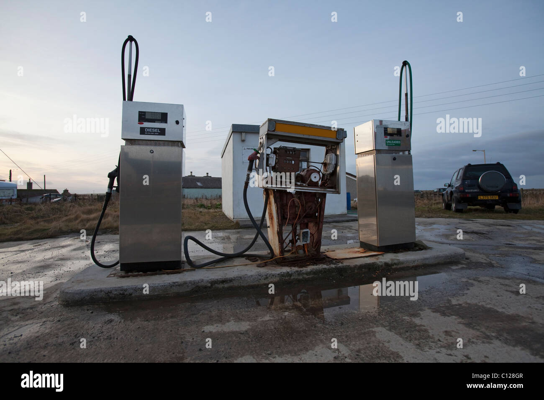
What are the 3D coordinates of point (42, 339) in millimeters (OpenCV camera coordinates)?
(-1911, 1157, 2348)

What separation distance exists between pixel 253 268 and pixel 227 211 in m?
10.0

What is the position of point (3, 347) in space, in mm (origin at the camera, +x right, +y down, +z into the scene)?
(-2109, 1159, 2219)

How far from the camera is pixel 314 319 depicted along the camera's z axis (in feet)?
8.72

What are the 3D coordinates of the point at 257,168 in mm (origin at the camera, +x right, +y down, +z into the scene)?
(-213, -454, 4055)

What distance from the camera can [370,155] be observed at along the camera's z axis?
15.8ft

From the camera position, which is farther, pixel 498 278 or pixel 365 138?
pixel 365 138

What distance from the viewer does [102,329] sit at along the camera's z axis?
252 cm

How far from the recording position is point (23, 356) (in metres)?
2.09

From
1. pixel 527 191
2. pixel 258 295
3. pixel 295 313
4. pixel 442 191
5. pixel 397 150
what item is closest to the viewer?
pixel 295 313

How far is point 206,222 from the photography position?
1130cm

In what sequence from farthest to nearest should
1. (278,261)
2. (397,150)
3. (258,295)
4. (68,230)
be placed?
(68,230)
(397,150)
(278,261)
(258,295)

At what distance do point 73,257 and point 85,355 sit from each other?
4348 mm

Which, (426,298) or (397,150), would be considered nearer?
(426,298)

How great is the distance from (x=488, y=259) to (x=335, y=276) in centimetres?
293

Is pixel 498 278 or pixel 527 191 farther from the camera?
pixel 527 191

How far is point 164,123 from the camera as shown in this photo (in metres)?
3.68

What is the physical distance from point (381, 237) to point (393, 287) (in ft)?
4.33

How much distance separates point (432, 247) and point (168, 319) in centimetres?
450

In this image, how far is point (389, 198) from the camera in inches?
186

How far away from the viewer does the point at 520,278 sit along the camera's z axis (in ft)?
12.3

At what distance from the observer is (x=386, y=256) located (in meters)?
4.48
